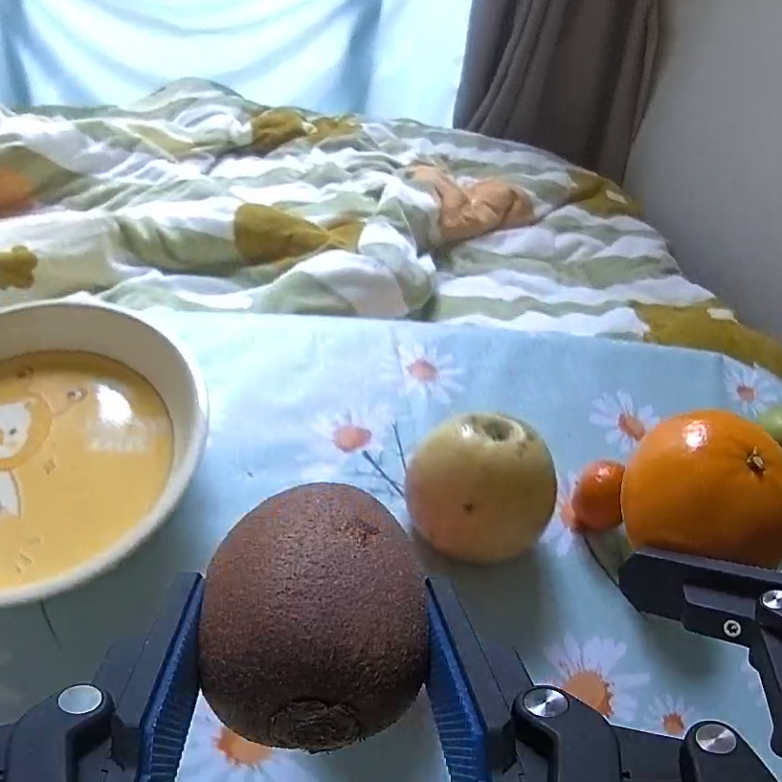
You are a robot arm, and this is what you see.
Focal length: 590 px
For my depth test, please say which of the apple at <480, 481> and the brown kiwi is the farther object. Farther: the apple
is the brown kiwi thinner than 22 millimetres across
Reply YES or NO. NO
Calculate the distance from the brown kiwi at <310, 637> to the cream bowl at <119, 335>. My estimate is 277 millimetres.
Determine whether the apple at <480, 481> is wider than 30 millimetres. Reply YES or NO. YES
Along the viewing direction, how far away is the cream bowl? 329 millimetres, roughly.
